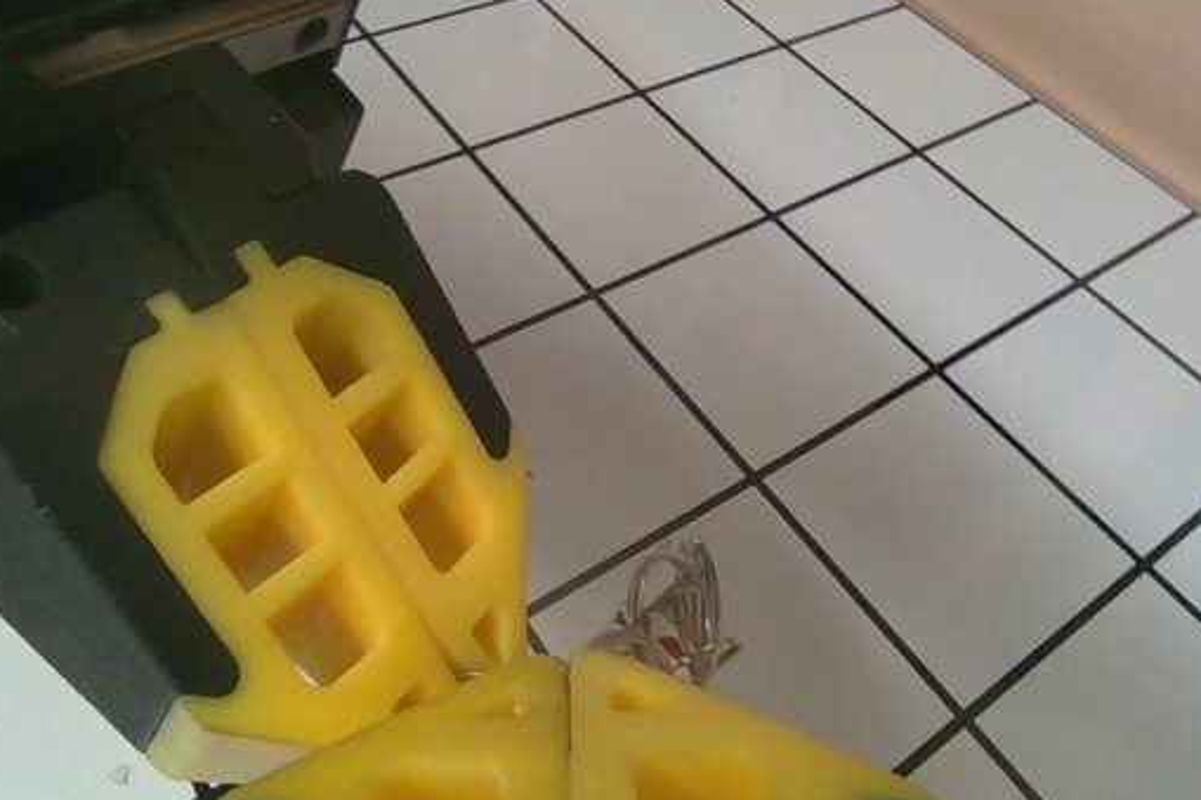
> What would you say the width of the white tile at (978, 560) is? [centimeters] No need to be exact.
9 centimeters
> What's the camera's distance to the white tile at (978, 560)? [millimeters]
321 millimeters
